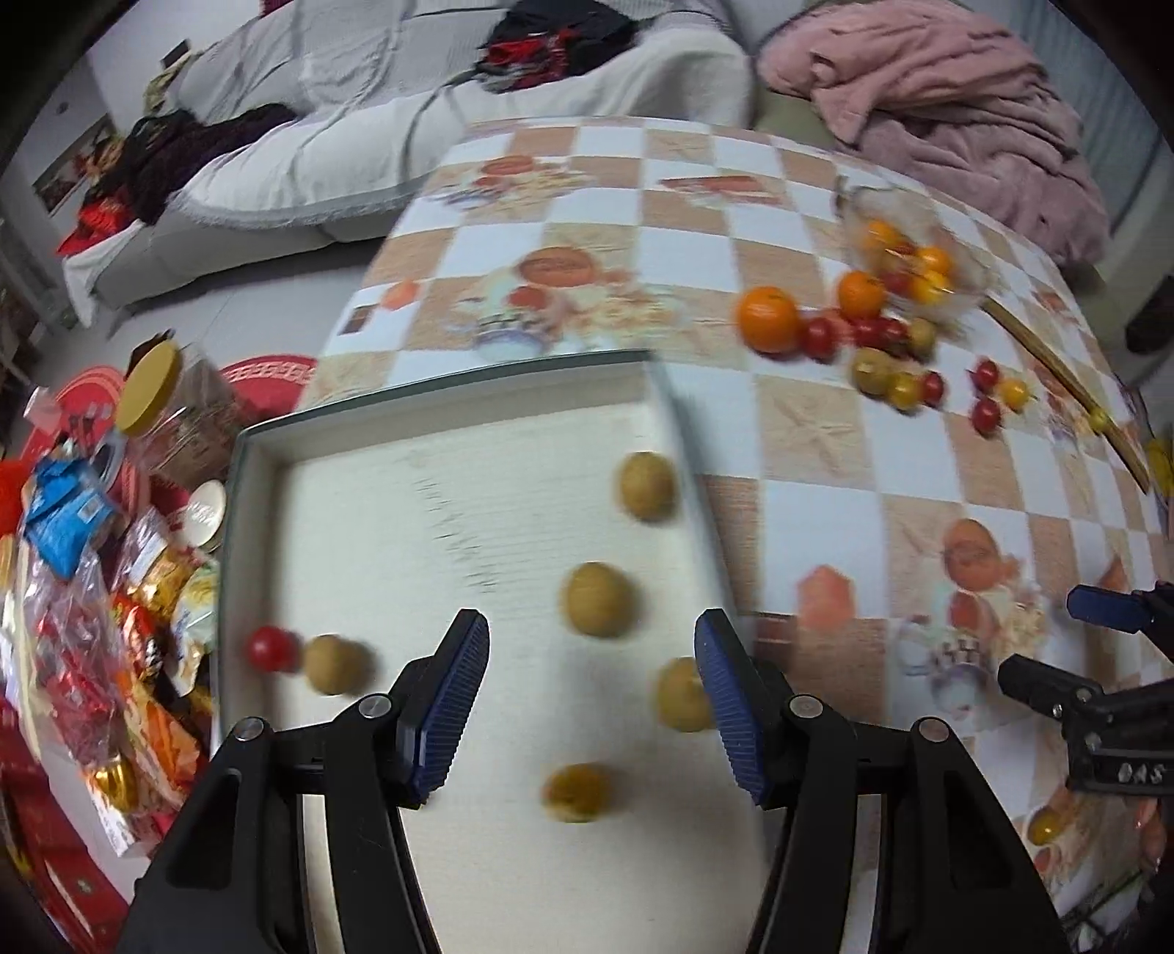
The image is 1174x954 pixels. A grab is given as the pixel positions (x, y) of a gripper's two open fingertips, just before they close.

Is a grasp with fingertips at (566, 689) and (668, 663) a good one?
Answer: No

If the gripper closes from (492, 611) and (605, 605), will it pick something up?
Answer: No

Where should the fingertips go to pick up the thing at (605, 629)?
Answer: [[538, 603], [652, 602]]

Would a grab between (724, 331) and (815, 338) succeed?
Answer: No

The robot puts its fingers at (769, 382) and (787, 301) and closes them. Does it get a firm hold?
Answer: Yes

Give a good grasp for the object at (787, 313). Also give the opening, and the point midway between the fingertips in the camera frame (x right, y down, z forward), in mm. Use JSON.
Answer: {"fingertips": [[725, 308], [802, 363]], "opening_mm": 53, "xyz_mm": [95, -92, 224]}

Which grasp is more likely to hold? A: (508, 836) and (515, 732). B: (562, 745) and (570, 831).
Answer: B

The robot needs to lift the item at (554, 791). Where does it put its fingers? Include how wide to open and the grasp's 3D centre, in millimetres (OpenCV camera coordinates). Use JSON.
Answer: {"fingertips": [[520, 779], [635, 795]], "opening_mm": 44, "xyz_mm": [-5, 107, 145]}

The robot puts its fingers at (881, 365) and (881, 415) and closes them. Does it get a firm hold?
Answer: Yes

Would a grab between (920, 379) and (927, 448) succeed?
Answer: No

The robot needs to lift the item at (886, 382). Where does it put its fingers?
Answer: [[828, 365], [929, 411]]

